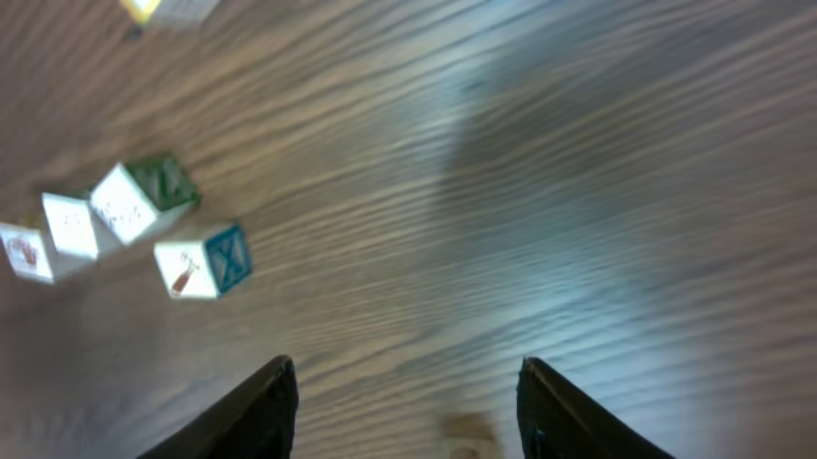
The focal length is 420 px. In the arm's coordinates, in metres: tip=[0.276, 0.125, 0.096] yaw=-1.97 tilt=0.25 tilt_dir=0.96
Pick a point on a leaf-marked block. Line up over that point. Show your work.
Leaf-marked block: pixel (202, 256)
Going straight down, the gripper lands at: (461, 223)
Gap right in the picture ≈ -0.119 m
Gap up in the picture ≈ -0.018 m
Picture right, in the arm's axes = (cos(yaw), sin(yaw)) = (cos(-1.97), sin(-1.97)) = (-0.389, -0.921)
Picture up, in the arm's axes = (-sin(yaw), cos(yaw)) = (0.921, -0.389)
Move = gap right × picture right + gap up × picture up = -0.119 × (-0.389, -0.921) + (-0.018) × (0.921, -0.389) = (0.030, 0.117) m
Target = tip + move = (0.276, 0.125) + (0.030, 0.117) = (0.306, 0.242) m
Distance to move = √(0.030² + 0.117²) = 0.121 m
Lined up already (within 0.02 m)? 0.121 ≥ 0.02, so no
